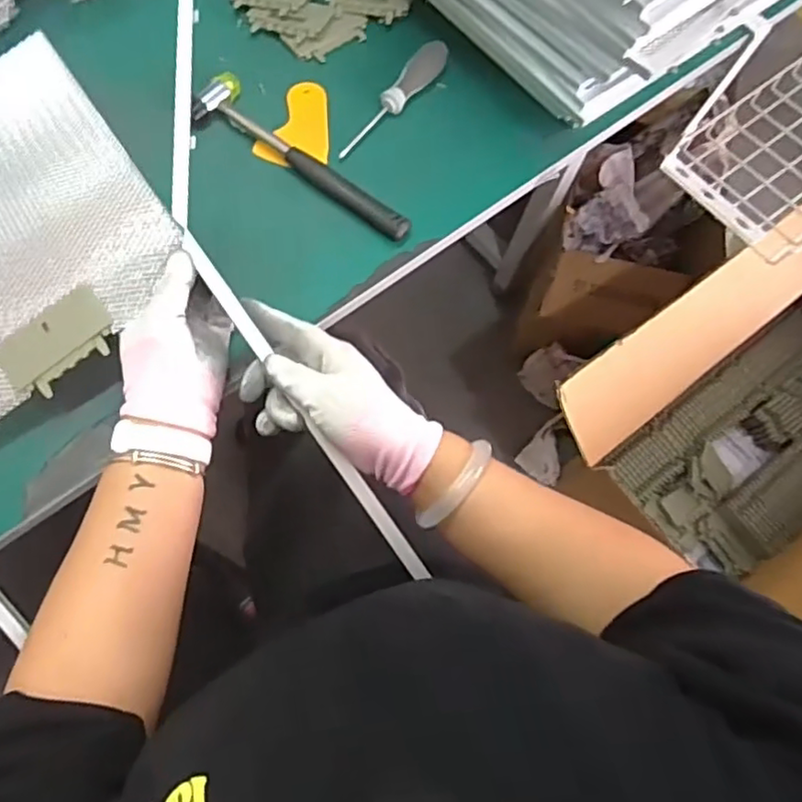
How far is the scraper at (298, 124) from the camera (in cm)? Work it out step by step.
Edge pixels: (287, 90), (287, 166)
Physical size across the view: about 7.3 cm
Apparent size = 166 - 90 = 76 px
Focal length: about 650 px
Depth = focal length * physical size / apparent size = 650 * 7.3 / 76 = 62.4 cm
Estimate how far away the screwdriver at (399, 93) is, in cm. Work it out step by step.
Edge pixels: (445, 44), (338, 159)
Physical size across the view: about 14.8 cm
Apparent size = sqrt((445 - 338)^2 + (159 - 44)^2) = 157 px
Depth = focal length * physical size / apparent size = 650 * 14.8 / 157 = 61.3 cm
